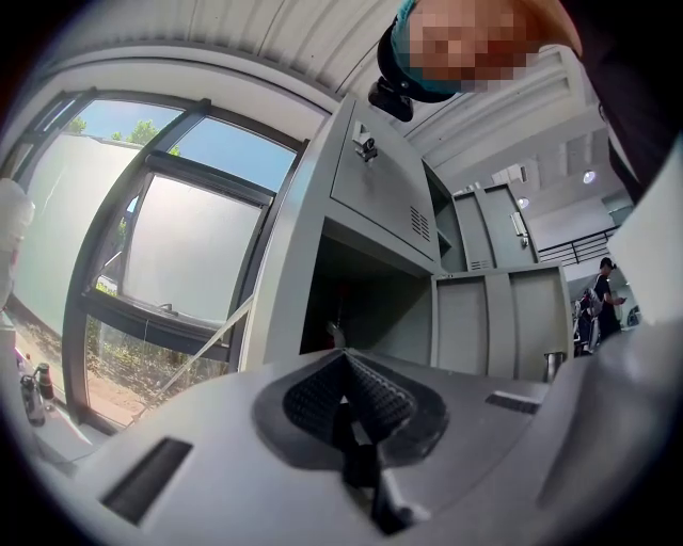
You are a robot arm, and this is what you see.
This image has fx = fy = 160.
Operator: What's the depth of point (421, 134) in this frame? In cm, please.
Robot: roughly 116.4 cm
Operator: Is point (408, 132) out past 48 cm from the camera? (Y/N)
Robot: Y
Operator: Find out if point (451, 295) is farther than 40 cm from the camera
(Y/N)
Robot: N
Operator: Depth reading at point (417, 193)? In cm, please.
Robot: roughly 33.8 cm
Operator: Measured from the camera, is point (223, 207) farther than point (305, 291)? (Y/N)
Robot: Y
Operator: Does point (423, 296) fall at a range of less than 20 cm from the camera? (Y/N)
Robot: N
